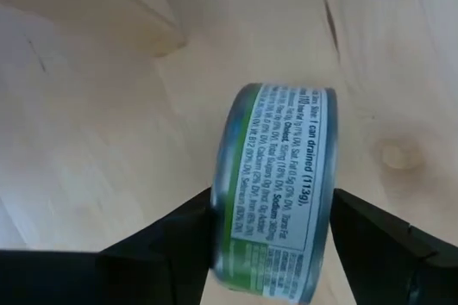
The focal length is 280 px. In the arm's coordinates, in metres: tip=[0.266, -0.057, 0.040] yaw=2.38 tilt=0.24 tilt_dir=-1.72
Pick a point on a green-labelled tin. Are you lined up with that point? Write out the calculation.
Green-labelled tin: pixel (274, 189)
Where the gripper would land: (274, 201)
Offset right in the picture ≈ 0.000 m
Offset up in the picture ≈ 0.011 m
Picture right, in the arm's axes = (cos(yaw), sin(yaw)) = (cos(2.38), sin(2.38)) = (-0.724, 0.690)
Picture up, in the arm's axes = (-sin(yaw), cos(yaw)) = (-0.690, -0.724)
Move = offset right · picture right + offset up · picture up = 0.000 · (-0.724, 0.690) + 0.011 · (-0.690, -0.724) = (-0.008, -0.008) m
Goal = tip + move = (0.266, -0.057) + (-0.008, -0.008) = (0.258, -0.065) m
Distance to move = √((-0.008)² + (-0.008)²) = 0.011 m
Lined up (within 0.02 m)? 0.011 < 0.02, so yes
